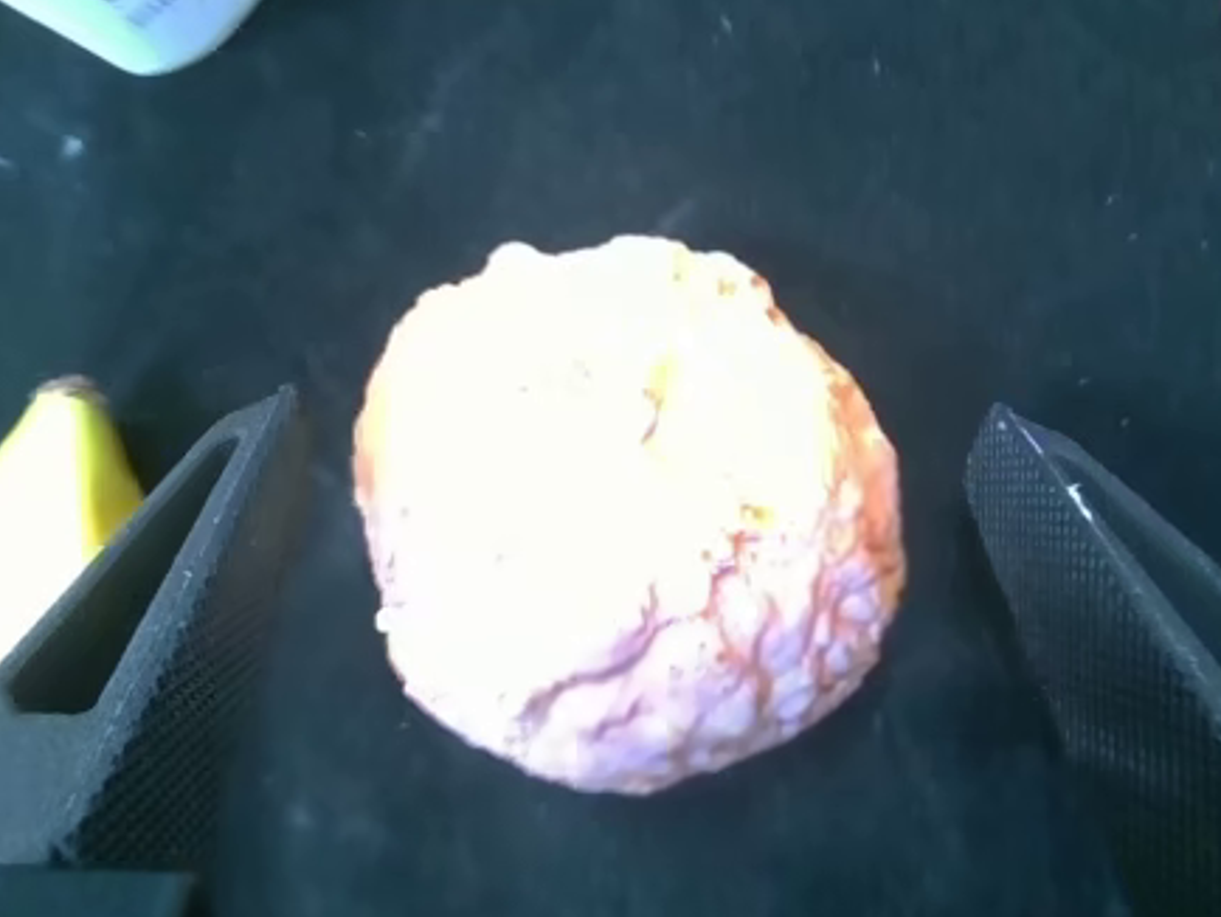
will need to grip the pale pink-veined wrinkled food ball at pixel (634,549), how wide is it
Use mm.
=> Best guess: 67 mm.
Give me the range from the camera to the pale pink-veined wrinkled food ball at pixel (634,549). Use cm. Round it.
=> Roughly 10 cm.
